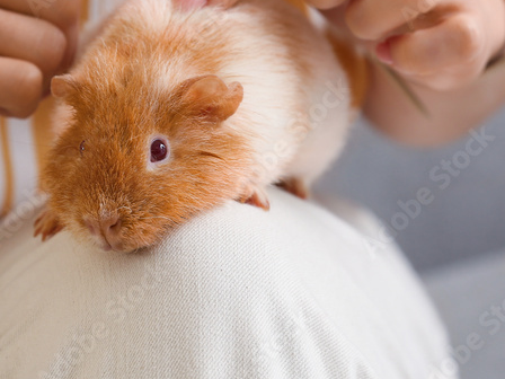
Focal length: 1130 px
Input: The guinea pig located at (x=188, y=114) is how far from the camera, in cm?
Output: 34.7 cm
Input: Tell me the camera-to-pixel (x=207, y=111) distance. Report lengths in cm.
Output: 34.8 cm
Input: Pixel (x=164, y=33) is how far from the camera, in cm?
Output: 36.8 cm
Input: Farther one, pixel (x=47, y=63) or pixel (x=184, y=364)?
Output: pixel (x=47, y=63)
